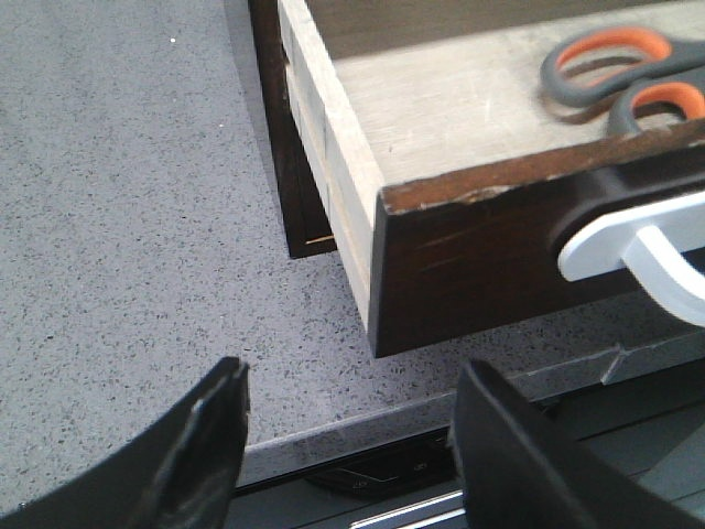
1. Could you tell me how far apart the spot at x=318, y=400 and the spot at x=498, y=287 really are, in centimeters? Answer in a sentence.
The actual distance between the spot at x=318, y=400 and the spot at x=498, y=287 is close to 16.0 centimetres.
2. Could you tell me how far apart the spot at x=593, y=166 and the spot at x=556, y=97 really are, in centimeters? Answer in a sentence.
The actual distance between the spot at x=593, y=166 and the spot at x=556, y=97 is close to 14.6 centimetres.
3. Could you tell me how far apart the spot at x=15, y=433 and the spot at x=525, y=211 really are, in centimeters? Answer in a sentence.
The actual distance between the spot at x=15, y=433 and the spot at x=525, y=211 is close to 28.8 centimetres.
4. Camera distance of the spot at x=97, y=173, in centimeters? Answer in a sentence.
The camera sees the spot at x=97, y=173 at a depth of 42.1 centimetres.
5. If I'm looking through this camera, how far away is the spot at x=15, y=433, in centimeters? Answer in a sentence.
The estimated depth of the spot at x=15, y=433 from the camera is 28.9 centimetres.
